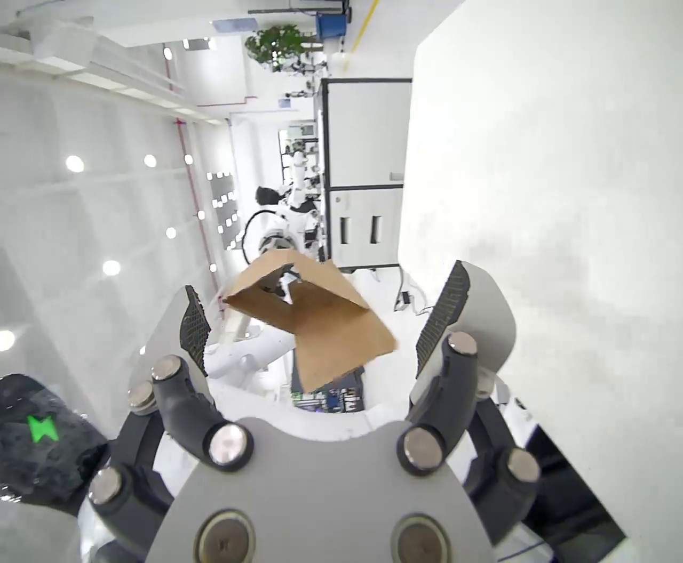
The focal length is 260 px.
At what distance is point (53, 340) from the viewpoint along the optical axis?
10.478 ft

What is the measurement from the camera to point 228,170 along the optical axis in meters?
6.365

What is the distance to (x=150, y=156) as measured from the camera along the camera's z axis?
512.4 cm

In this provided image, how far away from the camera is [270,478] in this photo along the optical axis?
0.053 metres

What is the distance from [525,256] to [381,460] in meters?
0.381

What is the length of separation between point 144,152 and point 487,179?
6.517m

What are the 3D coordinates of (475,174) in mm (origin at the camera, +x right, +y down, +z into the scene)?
(251, -178, 431)

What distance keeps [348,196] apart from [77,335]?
457.6 centimetres

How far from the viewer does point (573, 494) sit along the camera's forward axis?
57.9 cm

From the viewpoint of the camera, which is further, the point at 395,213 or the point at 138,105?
the point at 138,105

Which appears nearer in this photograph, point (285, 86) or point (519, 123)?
point (519, 123)

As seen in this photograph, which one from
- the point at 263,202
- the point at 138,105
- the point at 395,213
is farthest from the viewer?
the point at 138,105

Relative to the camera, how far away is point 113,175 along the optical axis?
14.278 ft

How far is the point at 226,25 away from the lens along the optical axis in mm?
4075

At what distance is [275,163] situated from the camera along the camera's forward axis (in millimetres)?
6037

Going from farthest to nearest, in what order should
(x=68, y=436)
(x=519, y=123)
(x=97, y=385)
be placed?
1. (x=97, y=385)
2. (x=68, y=436)
3. (x=519, y=123)

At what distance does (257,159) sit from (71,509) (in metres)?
6.603

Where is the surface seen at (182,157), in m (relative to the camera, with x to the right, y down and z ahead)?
(-3.508, -2.807, 5.929)

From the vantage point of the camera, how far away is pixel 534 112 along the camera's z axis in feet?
0.970

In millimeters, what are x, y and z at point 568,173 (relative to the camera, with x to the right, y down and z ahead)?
(264, -114, 262)

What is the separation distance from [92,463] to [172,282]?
5506 mm

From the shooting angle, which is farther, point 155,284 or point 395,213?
point 155,284

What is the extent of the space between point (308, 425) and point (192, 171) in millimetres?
6982
